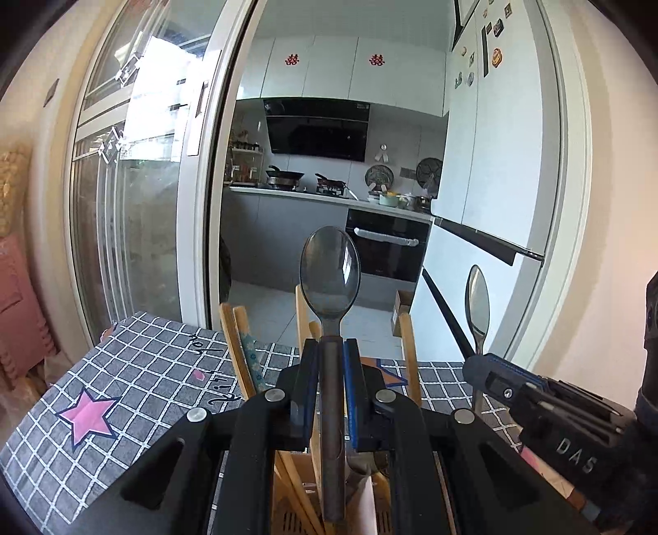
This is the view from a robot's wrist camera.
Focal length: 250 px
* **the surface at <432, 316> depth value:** 0.98 meters
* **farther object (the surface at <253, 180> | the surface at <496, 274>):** the surface at <253, 180>
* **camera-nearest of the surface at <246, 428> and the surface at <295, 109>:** the surface at <246, 428>
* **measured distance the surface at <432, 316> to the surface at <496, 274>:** 0.48 meters
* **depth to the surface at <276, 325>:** 1.56 meters
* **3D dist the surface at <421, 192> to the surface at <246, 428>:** 2.34 meters
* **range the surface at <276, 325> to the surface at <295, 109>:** 1.73 meters
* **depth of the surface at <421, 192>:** 2.08 meters
